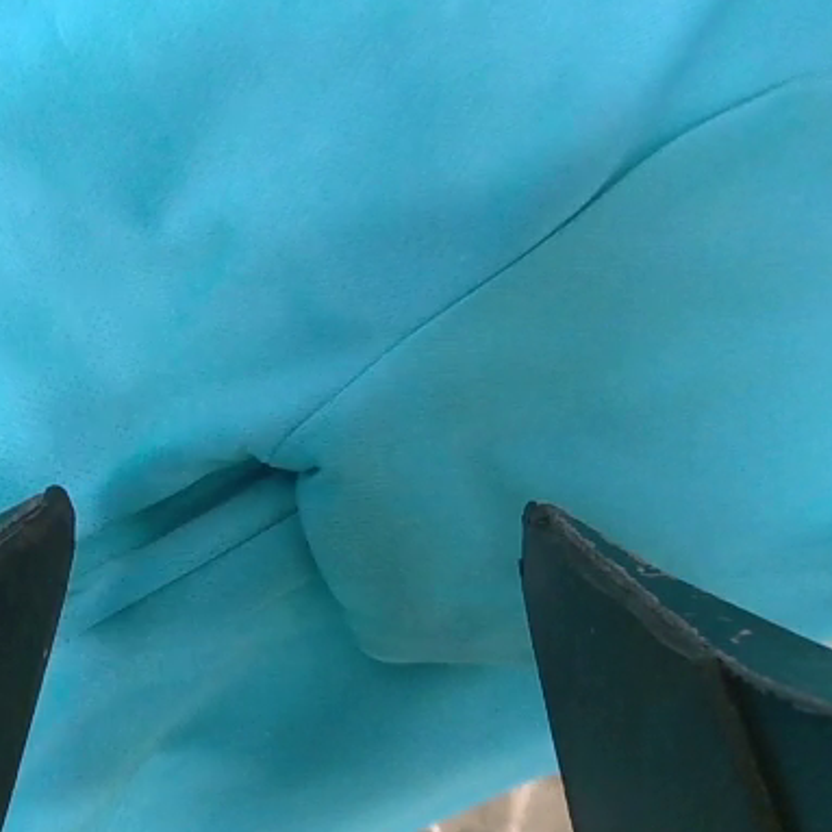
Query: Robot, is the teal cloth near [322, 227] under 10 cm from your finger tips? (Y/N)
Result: Y
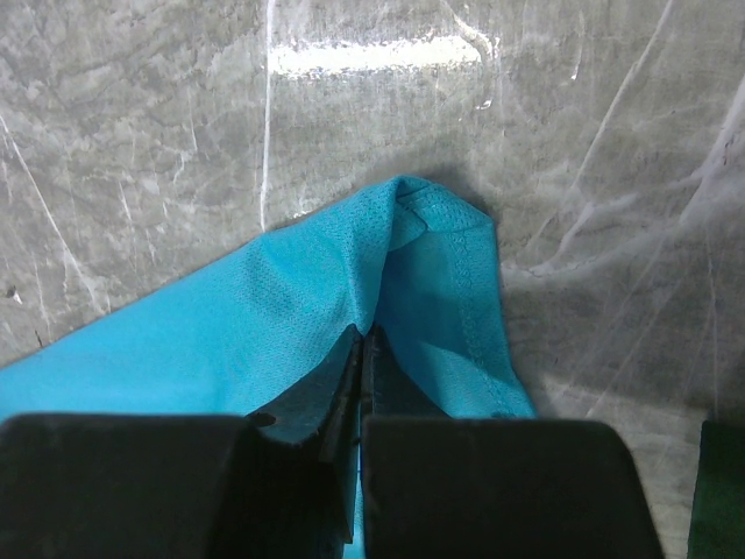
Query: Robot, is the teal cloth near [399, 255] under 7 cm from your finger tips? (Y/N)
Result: Y
